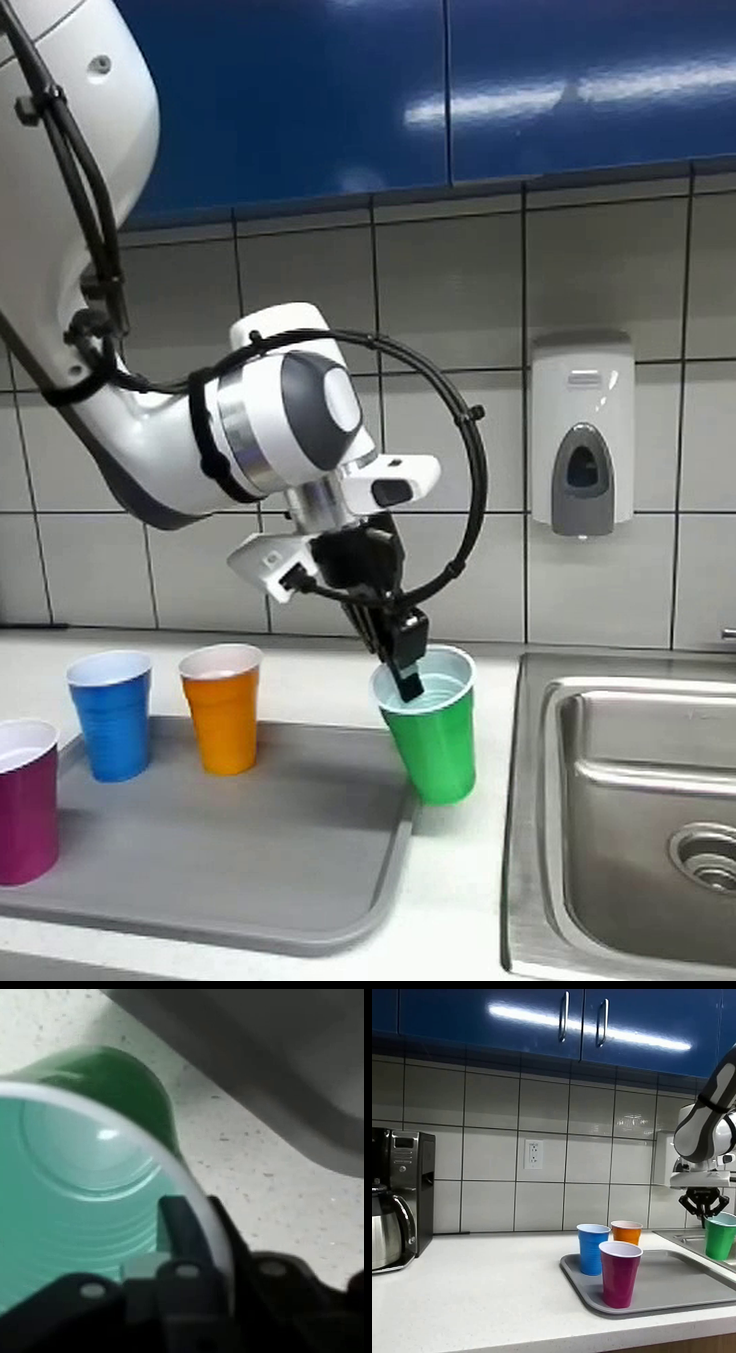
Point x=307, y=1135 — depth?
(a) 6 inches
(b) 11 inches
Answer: (b)
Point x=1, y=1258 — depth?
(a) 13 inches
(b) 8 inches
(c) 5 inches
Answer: (b)
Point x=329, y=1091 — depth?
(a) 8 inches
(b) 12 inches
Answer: (b)
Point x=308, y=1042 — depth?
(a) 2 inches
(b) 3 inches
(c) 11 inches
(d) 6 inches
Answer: (c)
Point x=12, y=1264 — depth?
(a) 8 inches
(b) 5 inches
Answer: (a)
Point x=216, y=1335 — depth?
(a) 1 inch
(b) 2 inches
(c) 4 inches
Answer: (c)
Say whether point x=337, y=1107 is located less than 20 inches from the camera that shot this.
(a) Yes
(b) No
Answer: (a)
